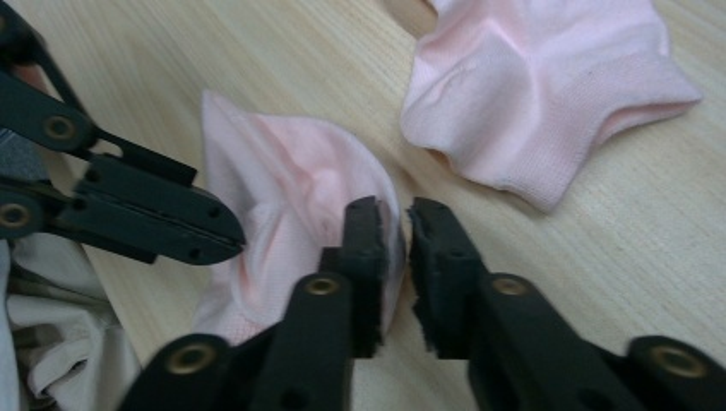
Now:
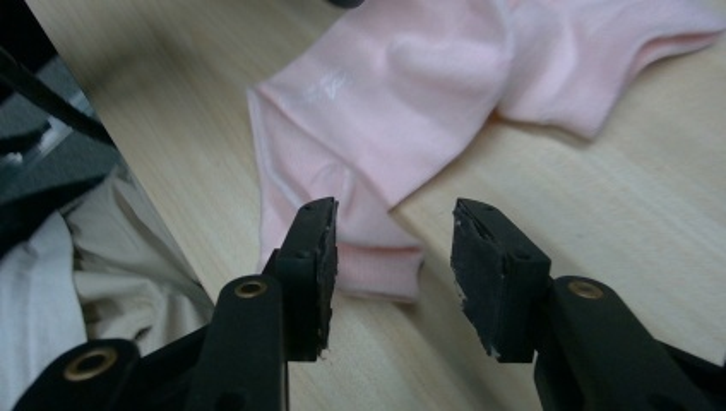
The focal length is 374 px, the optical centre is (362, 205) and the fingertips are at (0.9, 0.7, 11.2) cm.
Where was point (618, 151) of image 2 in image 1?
[577, 225]
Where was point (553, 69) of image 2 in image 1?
[514, 129]
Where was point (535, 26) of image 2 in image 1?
[499, 77]
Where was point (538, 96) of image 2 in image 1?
[495, 158]
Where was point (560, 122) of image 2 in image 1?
[517, 190]
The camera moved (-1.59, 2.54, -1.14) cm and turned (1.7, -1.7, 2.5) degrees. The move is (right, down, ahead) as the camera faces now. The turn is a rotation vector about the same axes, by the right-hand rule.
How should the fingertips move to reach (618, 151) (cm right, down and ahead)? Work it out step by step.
In image 1: (577, 225)
Lens distortion: small
Without the rotation = (577, 225) rotated by (-1.7, 1.7, -2.5) degrees = (593, 227)
Parallax in y = 227 - 151 = 76 px
Pixels from centre = 227 - 205 = 22 px
Depth = (focal length · move down - pixels from centre · move ahead) / parallax = (374 · 2.54 - 22 · (-1.14)) / 76 = (949.96 - (-25.08)) / 76 = 975.04 / 76 = 12.8 cm
Right of the camera = (x - centre x) · depth / focal length = (618 - 362) · 12.8 / 374 = 8.8 cm
Down from the camera = (y - centre y) · depth / focal length = (151 - 205) · 12.8 / 374 = -1.8 cm
From the fingertips = (right, down, depth) - fingertips = (8.8, -1.8, 12.8) - (0.9, 0.7, 11.2) = (7.9, -2.5, 1.6) cm
Between the fingers? no
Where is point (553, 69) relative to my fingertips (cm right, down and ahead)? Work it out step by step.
In image 1: (514, 129)
Lens distortion: small
Without the rotation = (514, 129) rotated by (-1.7, 1.7, -2.5) degrees = (523, 133)
Parallax in y = 133 - 69 = 64 px
Pixels from centre = 133 - 205 = -72 px
Depth = (focal length · move down - pixels from centre · move ahead) / parallax = (374 · 2.54 - (-72) · (-1.14)) / 64 = (949.96 - 82.08) / 64 = 867.88 / 64 = 13.6 cm
Right of the camera = (x - centre x) · depth / focal length = (553 - 362) · 13.6 / 374 = 6.9 cm
Down from the camera = (y - centre y) · depth / focal length = (69 - 205) · 13.6 / 374 = -4.9 cm
From the fingertips = (right, down, depth) - fingertips = (6.9, -4.9, 13.6) - (0.9, 0.7, 11.2) = (6.0, -5.6, 2.4) cm
Between the fingers? no
